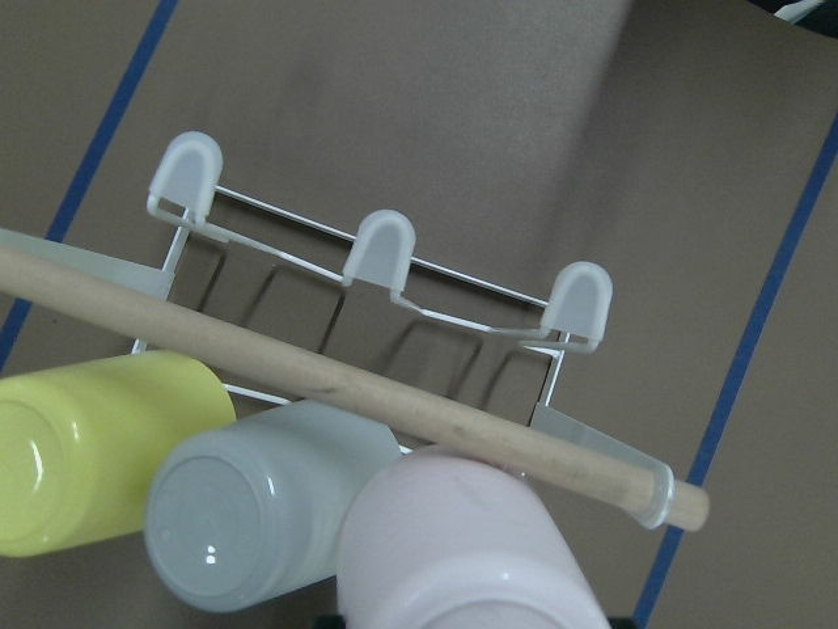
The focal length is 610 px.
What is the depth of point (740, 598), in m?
0.358
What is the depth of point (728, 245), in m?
0.367
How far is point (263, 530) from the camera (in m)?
0.192
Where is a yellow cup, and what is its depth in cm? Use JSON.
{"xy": [88, 429], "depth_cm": 19.1}
